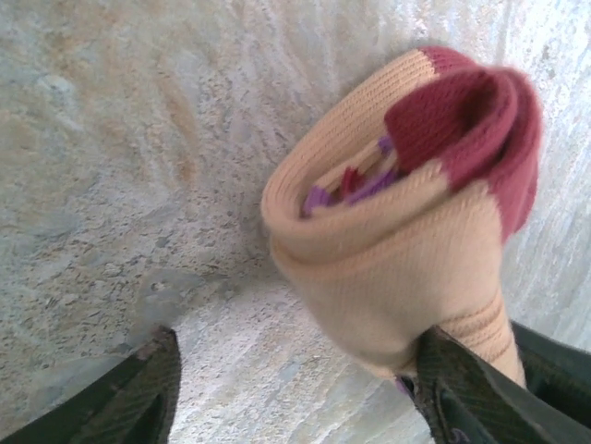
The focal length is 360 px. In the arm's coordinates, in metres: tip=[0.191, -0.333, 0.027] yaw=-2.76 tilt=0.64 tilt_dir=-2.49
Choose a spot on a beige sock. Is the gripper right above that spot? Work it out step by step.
Beige sock: at (388, 240)
Spot straight below the gripper: (260, 314)
Gap right in the picture ≈ 0.008 m
Gap up in the picture ≈ 0.034 m
Picture right, in the arm's axes = (cos(yaw), sin(yaw)) = (cos(-2.76), sin(-2.76)) = (-0.928, -0.372)
Picture up, in the arm's axes = (-sin(yaw), cos(yaw)) = (0.372, -0.928)
Move = gap right × picture right + gap up × picture up = 0.008 × (-0.928, -0.372) + 0.034 × (0.372, -0.928) = (0.005, -0.035) m
Target = tip + move = (0.191, -0.333) + (0.005, -0.035) = (0.196, -0.368) m
Distance to move = √(0.005² + (-0.035)²) = 0.035 m
Lined up (within 0.02 m)? 0.035 ≥ 0.02, so no
